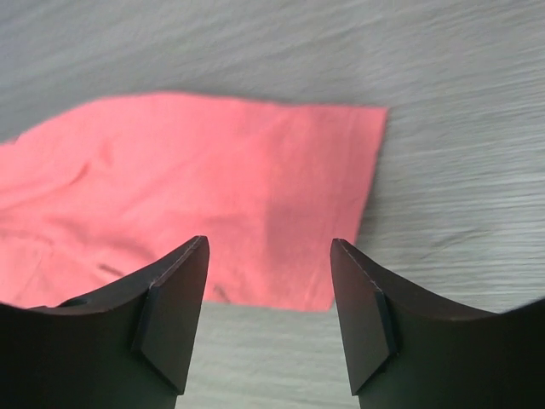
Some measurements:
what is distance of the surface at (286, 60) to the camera 0.223 metres
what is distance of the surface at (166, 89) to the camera 0.263 metres
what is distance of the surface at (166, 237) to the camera 0.273 metres
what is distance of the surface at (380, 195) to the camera 0.209 metres
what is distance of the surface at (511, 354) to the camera 0.041 metres
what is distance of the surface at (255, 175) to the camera 0.238 metres
